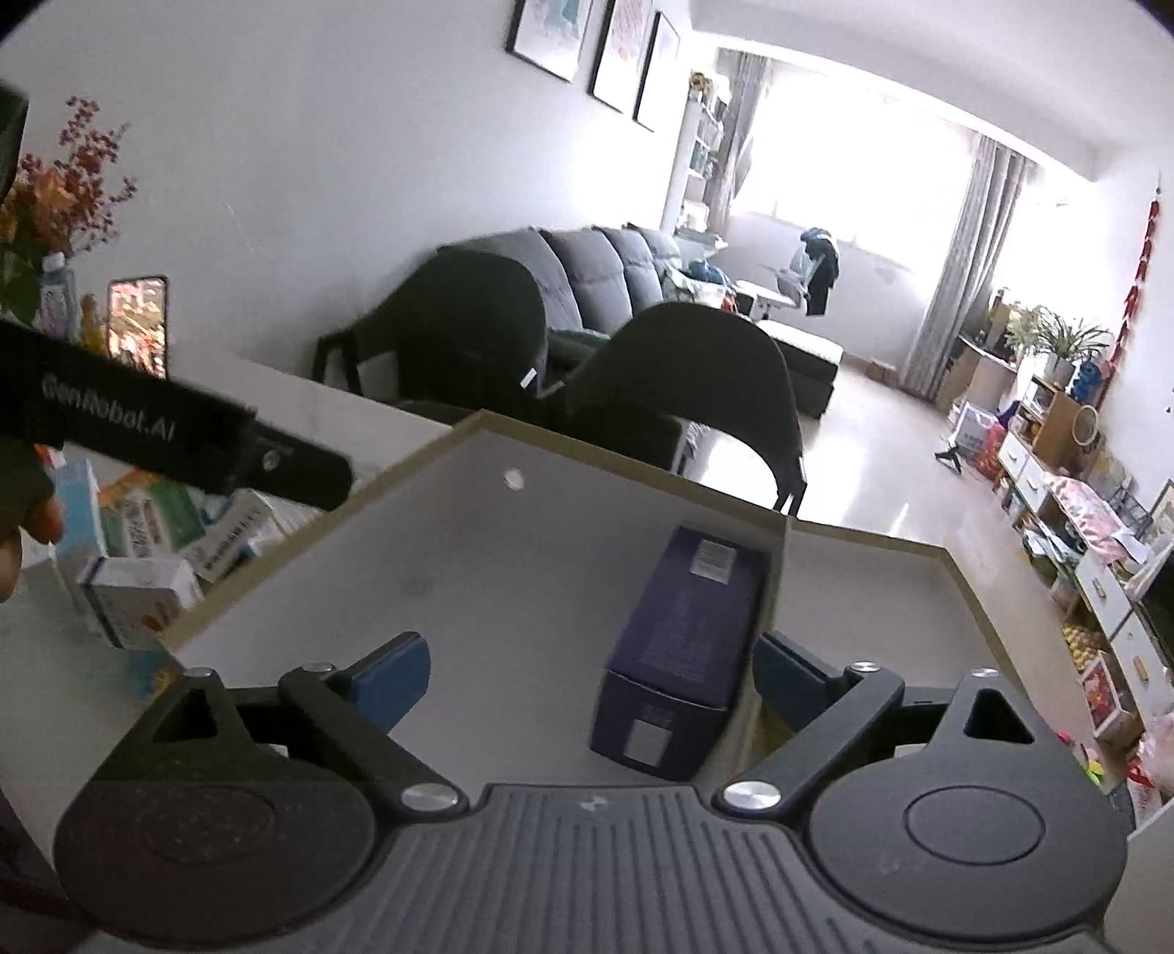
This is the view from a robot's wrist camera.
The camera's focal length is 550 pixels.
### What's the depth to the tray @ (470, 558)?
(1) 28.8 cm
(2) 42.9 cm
(2)

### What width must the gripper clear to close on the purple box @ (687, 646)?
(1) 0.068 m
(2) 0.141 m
(1)

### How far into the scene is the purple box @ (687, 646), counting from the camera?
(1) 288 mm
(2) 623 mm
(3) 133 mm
(1)

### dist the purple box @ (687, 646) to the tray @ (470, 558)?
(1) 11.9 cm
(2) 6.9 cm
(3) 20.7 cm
(3)

